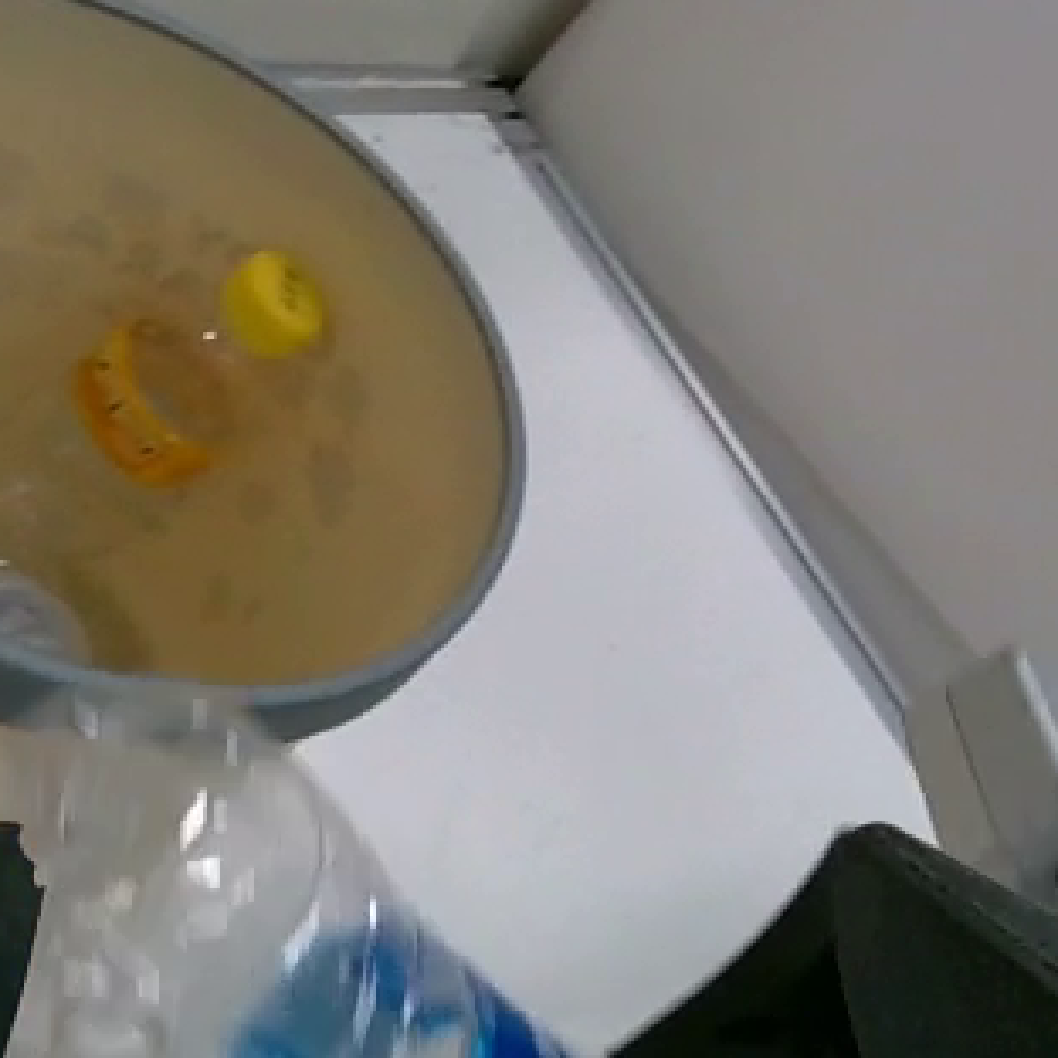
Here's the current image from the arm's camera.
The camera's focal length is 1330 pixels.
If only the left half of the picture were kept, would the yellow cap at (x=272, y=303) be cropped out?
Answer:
No
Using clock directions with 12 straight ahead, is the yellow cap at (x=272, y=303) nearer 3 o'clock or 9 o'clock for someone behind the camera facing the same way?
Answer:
9 o'clock
